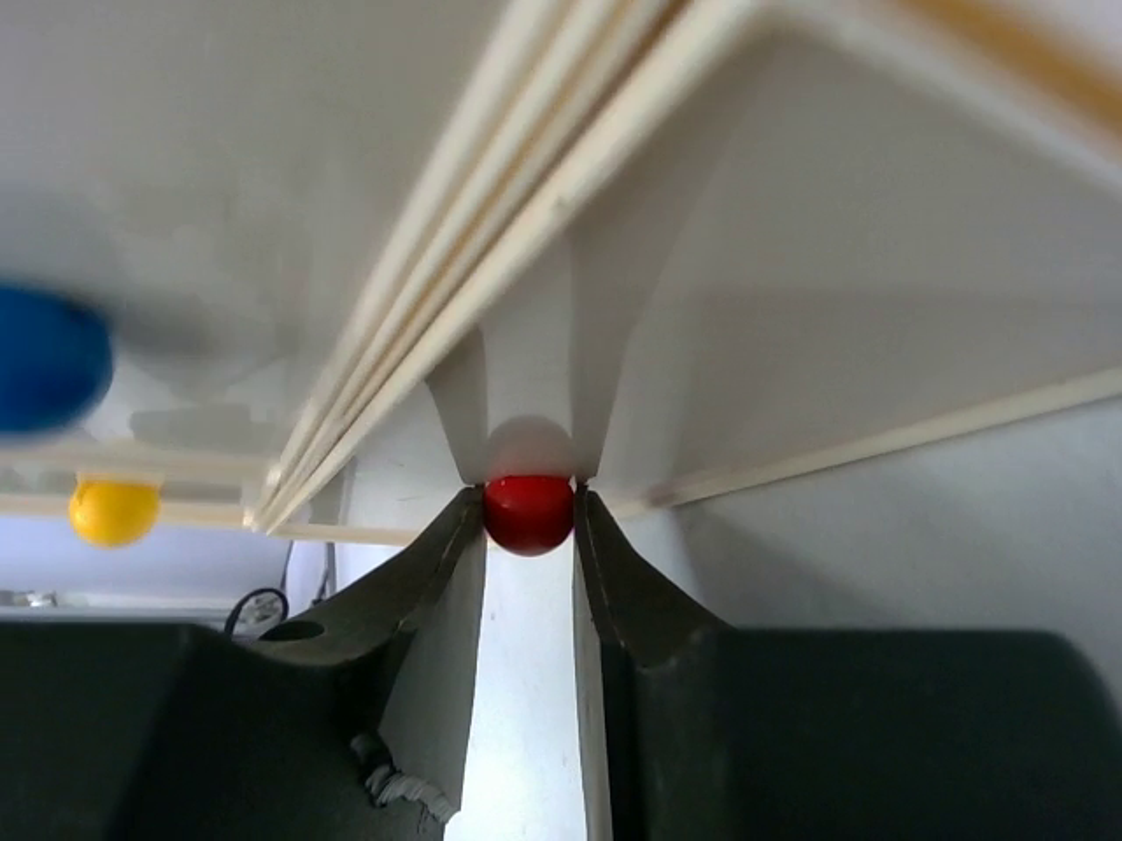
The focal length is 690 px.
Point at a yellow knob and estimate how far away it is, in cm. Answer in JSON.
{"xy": [114, 508], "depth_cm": 15.8}
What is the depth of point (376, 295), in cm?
7.8
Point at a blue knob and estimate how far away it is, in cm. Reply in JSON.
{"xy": [39, 360], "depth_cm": 7.6}
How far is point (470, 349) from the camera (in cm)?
8.3
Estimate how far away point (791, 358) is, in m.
0.084
